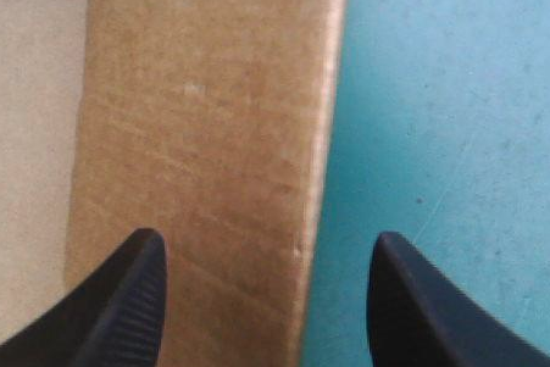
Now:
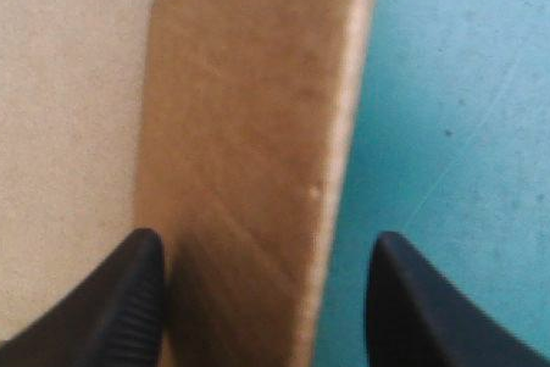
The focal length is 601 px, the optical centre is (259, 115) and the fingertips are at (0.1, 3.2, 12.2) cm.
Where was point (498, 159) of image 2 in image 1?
[461, 221]
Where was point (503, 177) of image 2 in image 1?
[466, 236]
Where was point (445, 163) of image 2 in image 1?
[419, 226]
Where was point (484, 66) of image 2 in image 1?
[445, 145]
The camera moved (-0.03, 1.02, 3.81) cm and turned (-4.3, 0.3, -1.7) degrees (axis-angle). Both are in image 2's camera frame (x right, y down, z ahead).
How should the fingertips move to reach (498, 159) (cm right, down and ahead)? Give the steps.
Same point in image 1: (461, 221)
Lens distortion: small
Corrected for the turn = (461, 221) rotated by (4.3, -0.3, 1.7) degrees = (453, 181)
Shift in x = 453 - 498 = -45 px
Pixels from centre = 453 - 259 = 194 px
Depth = (focal length * move right - pixels from centre * move ahead) / shift = (601 * (-0.03) - 194 * 3.81) / (-45) = (-18.03 - 739.14) / (-45) = -757.17 / (-45) = 16.8 cm
Right of the camera = (x - centre x) * depth / focal length = (498 - 259) * 16.8 / 601 = 6.7 cm
Down from the camera = (y - centre y) * depth / focal length = (159 - 115) * 16.8 / 601 = 1.2 cm
From the fingertips = (right, down, depth) - fingertips = (6.7, 1.2, 16.8) - (0.1, 3.2, 12.2) = (6.6, -2.0, 4.6) cm
Is that point where the fingertips would close? no
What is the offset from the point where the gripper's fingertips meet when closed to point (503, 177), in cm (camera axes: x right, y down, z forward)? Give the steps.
Same point in image 1: (466, 236)
Lens distortion: small
Corrected for the turn = (466, 236) rotated by (4.3, -0.3, 1.7) degrees = (457, 195)
Shift in x = 457 - 503 = -46 px
Pixels from centre = 457 - 259 = 198 px
Depth = (focal length * move right - pixels from centre * move ahead) / shift = (601 * (-0.03) - 198 * 3.81) / (-46) = (-18.03 - 754.38) / (-46) = -772.41 / (-46) = 16.8 cm
Right of the camera = (x - centre x) * depth / focal length = (503 - 259) * 16.8 / 601 = 6.8 cm
Down from the camera = (y - centre y) * depth / focal length = (177 - 115) * 16.8 / 601 = 1.7 cm
From the fingertips = (right, down, depth) - fingertips = (6.8, 1.7, 16.8) - (0.1, 3.2, 12.2) = (6.7, -1.5, 4.6) cm
Is that point where the fingertips would close? no
